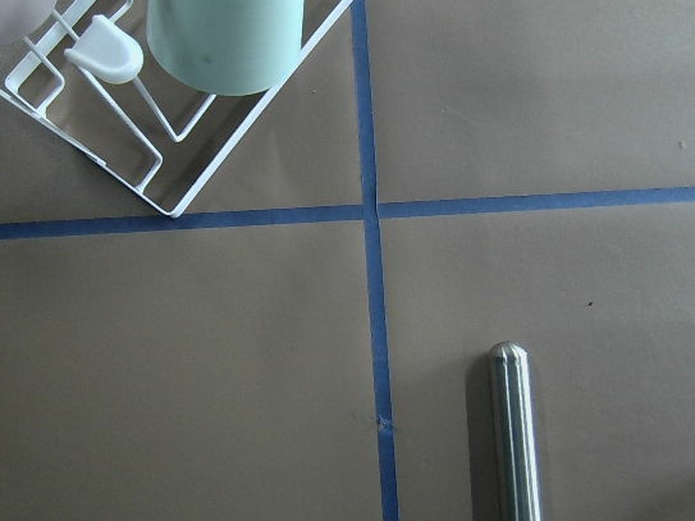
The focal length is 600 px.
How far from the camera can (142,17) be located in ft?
1.24

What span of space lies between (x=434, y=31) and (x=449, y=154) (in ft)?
0.27

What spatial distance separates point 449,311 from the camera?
0.38 meters

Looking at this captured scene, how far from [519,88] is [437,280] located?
136 millimetres

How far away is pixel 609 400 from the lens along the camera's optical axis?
1.237ft

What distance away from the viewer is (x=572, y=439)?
374 mm

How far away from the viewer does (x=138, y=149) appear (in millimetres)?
373

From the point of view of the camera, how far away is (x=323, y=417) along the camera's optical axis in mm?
366

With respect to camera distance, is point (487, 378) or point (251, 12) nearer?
point (251, 12)

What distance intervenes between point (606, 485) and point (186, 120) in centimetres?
35.0

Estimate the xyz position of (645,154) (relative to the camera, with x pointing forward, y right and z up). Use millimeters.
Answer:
(391, 194, 69)

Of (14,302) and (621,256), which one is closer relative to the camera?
(14,302)

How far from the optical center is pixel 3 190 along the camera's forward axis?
0.37m

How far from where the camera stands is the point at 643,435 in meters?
0.38

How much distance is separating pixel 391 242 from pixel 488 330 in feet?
0.27

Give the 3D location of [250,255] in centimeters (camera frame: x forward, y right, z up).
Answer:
(37.2, -6.1, 0.3)

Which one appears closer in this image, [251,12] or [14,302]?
[251,12]

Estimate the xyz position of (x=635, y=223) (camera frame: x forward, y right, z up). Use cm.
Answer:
(38.7, 18.6, 2.4)

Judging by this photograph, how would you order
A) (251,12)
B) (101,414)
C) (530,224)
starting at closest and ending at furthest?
(251,12)
(101,414)
(530,224)

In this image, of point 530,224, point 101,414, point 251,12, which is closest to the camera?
point 251,12

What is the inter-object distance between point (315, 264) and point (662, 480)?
0.26m

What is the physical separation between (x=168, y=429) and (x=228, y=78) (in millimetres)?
212

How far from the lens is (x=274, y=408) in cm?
36.5
